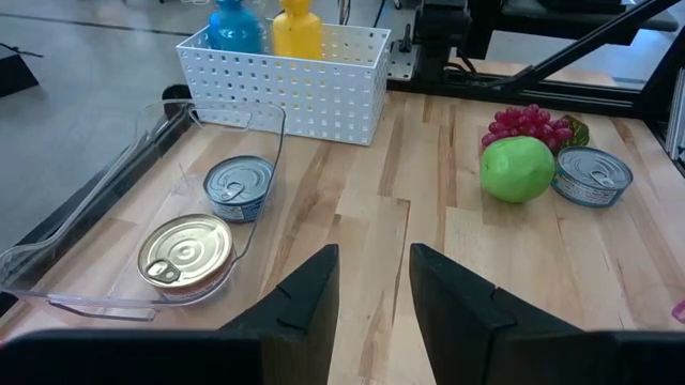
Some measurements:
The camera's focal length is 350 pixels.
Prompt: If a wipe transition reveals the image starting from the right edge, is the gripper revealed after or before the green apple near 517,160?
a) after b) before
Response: a) after

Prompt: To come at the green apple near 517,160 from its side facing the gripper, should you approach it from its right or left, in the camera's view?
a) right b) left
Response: b) left

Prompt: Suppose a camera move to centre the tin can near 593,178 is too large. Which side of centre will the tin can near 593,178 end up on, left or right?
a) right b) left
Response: b) left

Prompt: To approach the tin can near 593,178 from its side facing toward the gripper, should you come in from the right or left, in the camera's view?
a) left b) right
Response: a) left

